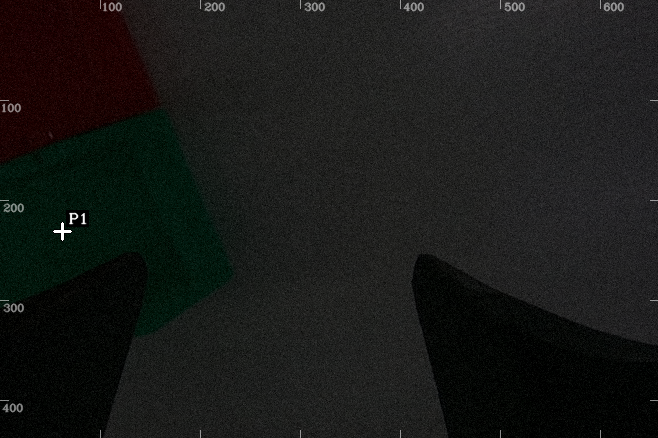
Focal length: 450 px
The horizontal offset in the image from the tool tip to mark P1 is 174 millimetres to the left.
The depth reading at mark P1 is 345 millimetres.
